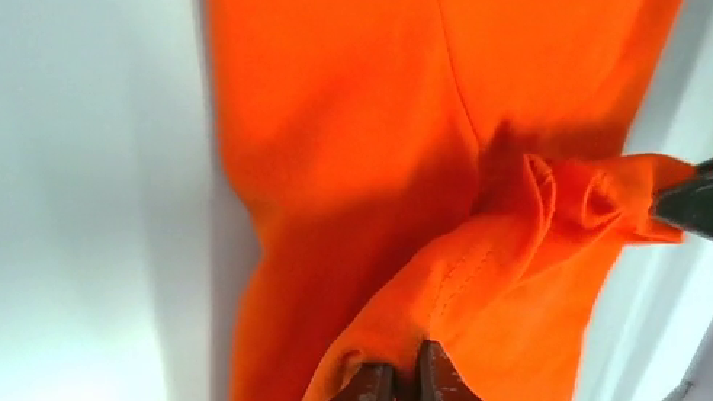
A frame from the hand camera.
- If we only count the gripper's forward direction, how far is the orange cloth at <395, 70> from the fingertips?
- Approx. 6.9 cm.
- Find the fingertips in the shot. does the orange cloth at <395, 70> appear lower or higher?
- Higher.
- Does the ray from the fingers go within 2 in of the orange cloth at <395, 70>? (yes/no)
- Yes.
